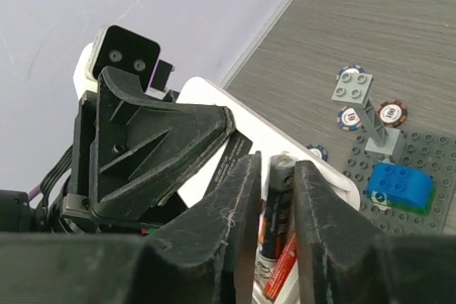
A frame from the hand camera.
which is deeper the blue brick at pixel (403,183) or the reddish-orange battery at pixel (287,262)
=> The blue brick
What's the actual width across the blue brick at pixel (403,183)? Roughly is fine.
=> 0.04m
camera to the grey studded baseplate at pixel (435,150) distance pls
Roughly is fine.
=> 0.48m
